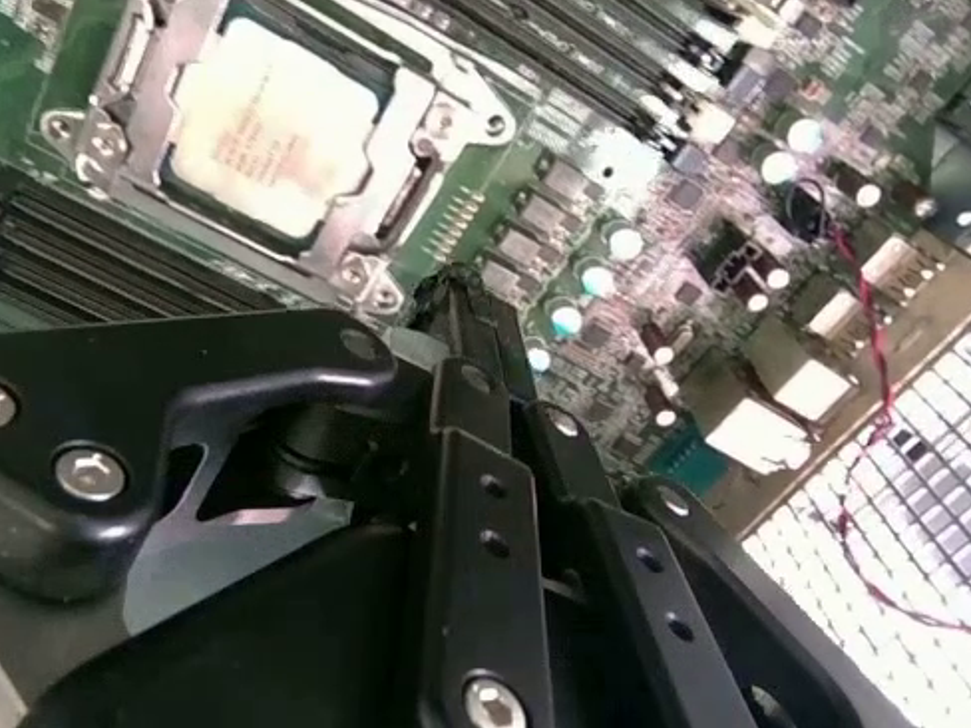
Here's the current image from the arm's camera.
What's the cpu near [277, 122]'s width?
49 millimetres

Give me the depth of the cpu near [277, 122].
190 millimetres

